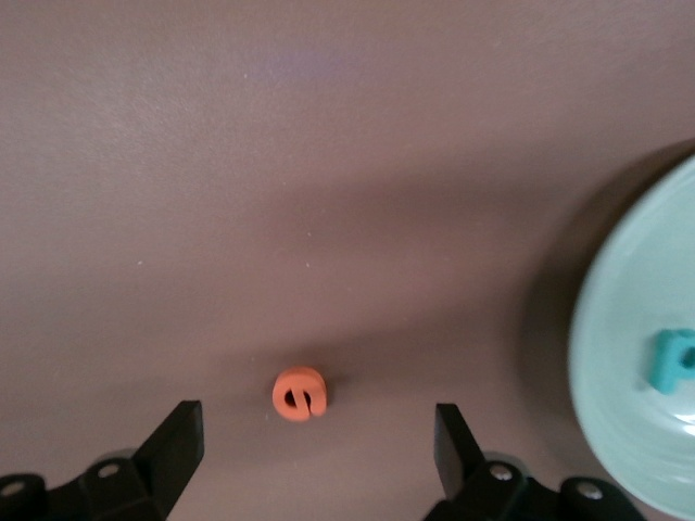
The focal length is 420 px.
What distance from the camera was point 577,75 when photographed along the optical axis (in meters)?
0.177

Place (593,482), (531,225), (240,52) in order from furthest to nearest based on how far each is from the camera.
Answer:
1. (531,225)
2. (240,52)
3. (593,482)

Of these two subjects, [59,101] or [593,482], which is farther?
[59,101]

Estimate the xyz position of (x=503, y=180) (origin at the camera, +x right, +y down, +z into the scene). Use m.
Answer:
(0.068, -0.036, 0.187)

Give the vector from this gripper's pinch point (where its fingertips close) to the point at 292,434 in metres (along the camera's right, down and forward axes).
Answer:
(-0.019, 0.029, 0.051)

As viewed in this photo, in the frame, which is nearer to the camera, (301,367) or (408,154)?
(408,154)

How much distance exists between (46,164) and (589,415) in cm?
26.6

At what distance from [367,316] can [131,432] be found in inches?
5.30

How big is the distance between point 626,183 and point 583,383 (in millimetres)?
92

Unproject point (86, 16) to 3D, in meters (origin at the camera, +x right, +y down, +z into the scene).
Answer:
(-0.106, -0.098, 0.167)

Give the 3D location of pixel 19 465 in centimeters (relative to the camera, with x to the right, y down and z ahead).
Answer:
(-17.0, 10.5, 21.5)

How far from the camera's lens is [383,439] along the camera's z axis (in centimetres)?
21.7

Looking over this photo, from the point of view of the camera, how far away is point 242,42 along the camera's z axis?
0.559ft

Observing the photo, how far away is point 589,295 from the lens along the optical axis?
175mm

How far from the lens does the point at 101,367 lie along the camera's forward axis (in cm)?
20.3

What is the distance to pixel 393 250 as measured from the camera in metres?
0.193

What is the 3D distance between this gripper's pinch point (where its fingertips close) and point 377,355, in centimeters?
5.0

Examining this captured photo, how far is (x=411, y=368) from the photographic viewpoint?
0.682 ft

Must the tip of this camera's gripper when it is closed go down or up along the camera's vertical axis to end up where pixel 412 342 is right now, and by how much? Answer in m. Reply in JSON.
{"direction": "up", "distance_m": 0.021}

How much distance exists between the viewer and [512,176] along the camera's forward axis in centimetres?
18.6

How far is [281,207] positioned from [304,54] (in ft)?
0.211

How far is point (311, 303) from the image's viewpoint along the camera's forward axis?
19.8cm

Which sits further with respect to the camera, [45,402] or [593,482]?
[45,402]

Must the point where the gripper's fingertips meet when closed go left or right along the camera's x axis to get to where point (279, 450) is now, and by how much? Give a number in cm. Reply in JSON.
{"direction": "left", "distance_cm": 2.6}

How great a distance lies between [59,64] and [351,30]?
0.120 metres

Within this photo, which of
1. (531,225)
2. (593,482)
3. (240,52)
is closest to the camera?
(593,482)

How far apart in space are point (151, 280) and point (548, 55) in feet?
0.657
